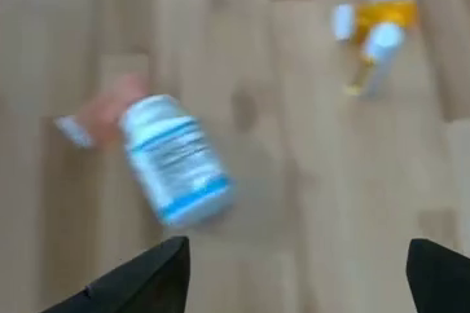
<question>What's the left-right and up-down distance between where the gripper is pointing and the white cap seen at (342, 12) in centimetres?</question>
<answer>Right by 4.7 cm, up by 7.2 cm</answer>
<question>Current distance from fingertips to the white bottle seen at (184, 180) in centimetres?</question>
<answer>17.1 cm</answer>
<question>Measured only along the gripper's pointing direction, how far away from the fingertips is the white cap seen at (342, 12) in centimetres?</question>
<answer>26.2 cm</answer>
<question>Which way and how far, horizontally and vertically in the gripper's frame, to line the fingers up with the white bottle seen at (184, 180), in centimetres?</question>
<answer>Left by 6.5 cm, down by 3.2 cm</answer>
